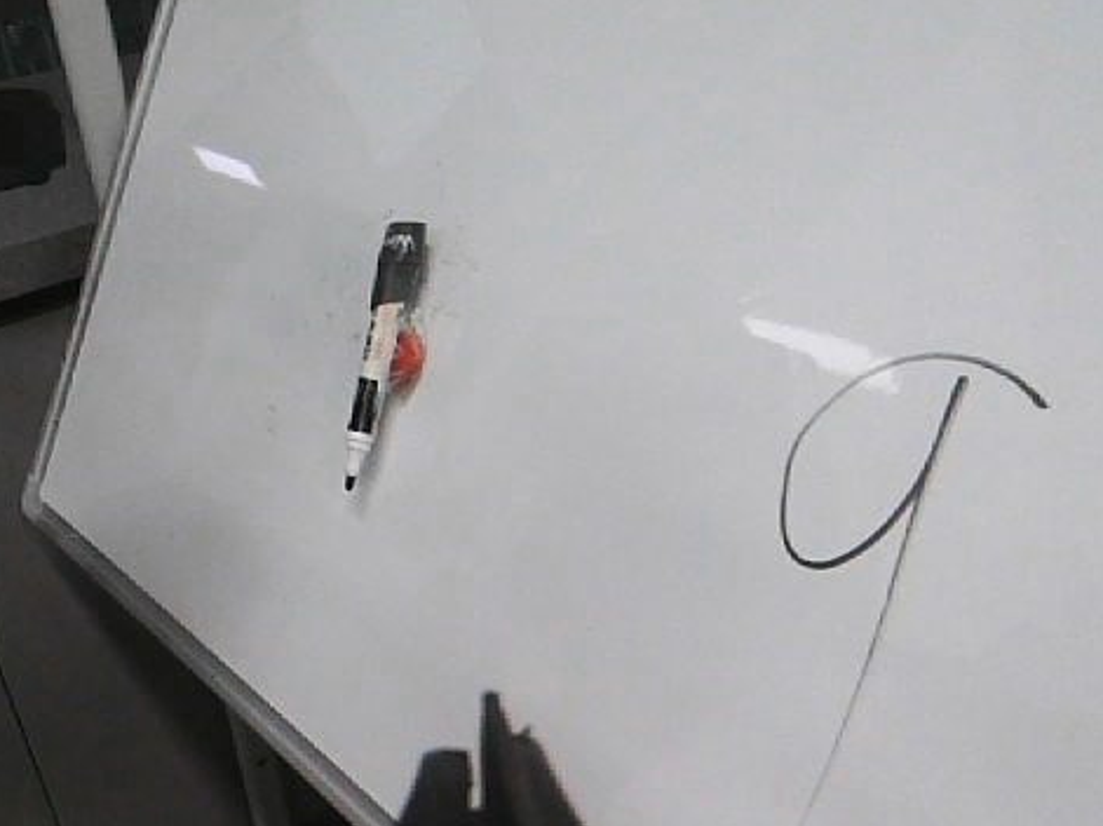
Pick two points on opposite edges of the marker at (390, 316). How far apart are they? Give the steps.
Real span ~ 13.0 cm
Opposite edges: (362, 468), (408, 223)
Span in the image = sqrt((408 - 362)**2 + (468 - 223)**2) = 249 px
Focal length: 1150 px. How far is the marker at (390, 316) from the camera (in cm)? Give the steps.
Distance = focal length * real span / span in the image = 1150 * 13.0 / 249 = 60.0 cm
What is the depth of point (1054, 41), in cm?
39.1
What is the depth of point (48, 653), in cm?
106.5
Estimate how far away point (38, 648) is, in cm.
105.7
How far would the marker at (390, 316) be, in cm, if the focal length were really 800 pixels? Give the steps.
Distance = focal length * real span / span in the image = 800 * 13.0 / 249 = 41.8 cm
